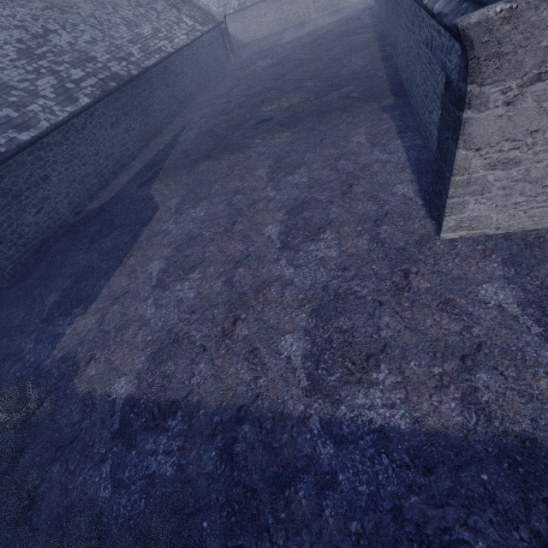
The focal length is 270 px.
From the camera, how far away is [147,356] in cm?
548

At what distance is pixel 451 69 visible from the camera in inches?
162

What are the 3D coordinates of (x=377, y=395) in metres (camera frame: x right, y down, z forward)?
(1.45, 1.70, 3.84)

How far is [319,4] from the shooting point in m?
29.0

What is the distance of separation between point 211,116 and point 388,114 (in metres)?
10.4

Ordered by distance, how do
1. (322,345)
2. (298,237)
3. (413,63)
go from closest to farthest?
(322,345), (298,237), (413,63)

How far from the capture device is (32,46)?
12391 mm

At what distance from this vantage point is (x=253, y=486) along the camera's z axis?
3.56 m

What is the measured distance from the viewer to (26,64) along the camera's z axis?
11.7m

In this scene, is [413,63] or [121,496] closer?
[121,496]

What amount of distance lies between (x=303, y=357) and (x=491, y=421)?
8.18 feet

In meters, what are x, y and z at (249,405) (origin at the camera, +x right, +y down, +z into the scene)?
(-0.38, 2.04, 4.26)

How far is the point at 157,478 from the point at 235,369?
1823 millimetres

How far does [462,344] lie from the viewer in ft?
13.0

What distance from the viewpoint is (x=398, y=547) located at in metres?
2.85

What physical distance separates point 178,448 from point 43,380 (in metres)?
3.92

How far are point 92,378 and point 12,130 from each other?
10.0 m

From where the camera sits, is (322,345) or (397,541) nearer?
(397,541)

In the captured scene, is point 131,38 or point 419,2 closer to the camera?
point 419,2

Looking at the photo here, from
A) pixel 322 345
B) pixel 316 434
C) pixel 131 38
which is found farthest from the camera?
pixel 131 38

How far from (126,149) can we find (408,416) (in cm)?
1622

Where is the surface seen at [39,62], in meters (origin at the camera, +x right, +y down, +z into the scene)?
(-10.28, -9.27, 12.03)

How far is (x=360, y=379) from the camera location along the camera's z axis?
4035mm
